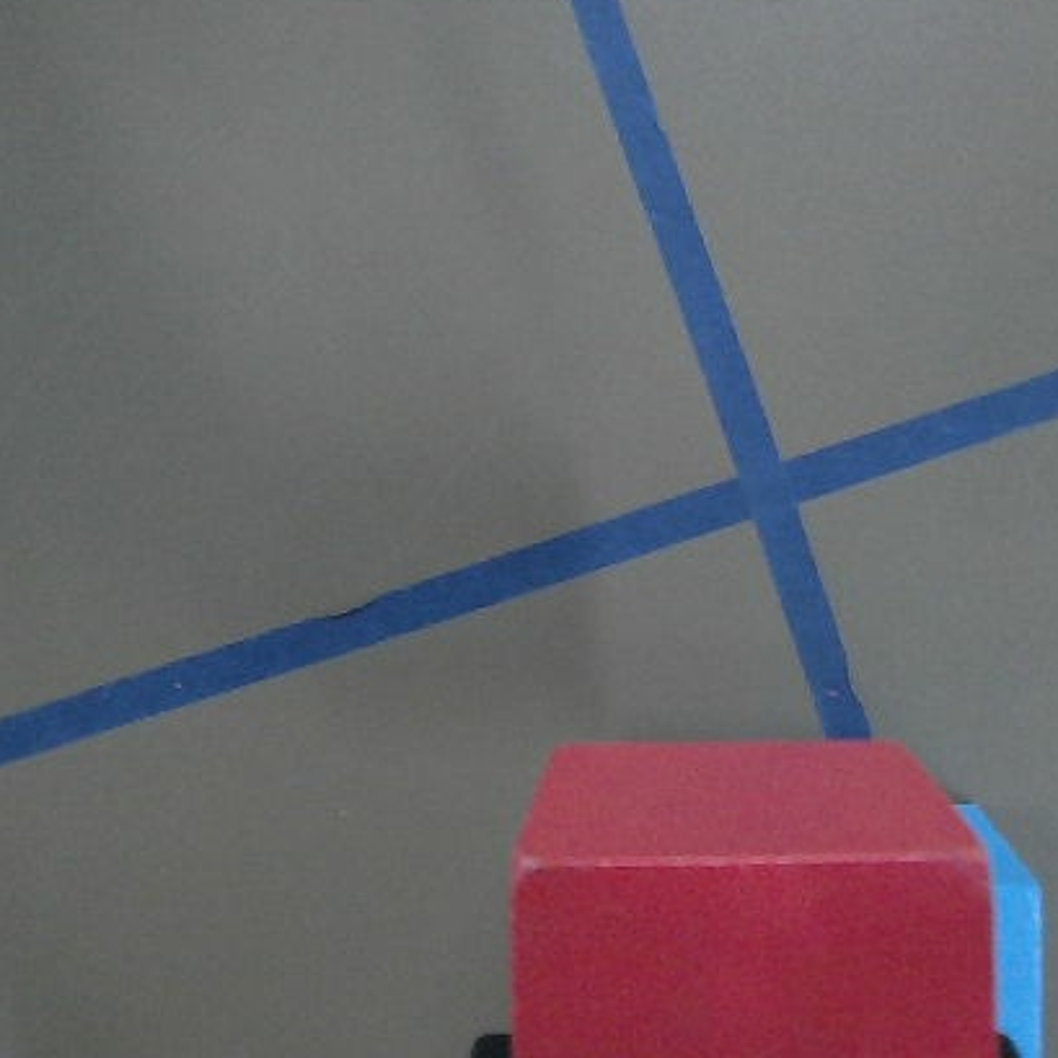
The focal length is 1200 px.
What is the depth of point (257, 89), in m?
0.27
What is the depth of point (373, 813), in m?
0.26
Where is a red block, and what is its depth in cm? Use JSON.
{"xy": [728, 901], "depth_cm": 14.0}
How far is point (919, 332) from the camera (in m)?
0.26
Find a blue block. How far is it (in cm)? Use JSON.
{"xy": [1015, 888], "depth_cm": 21.7}
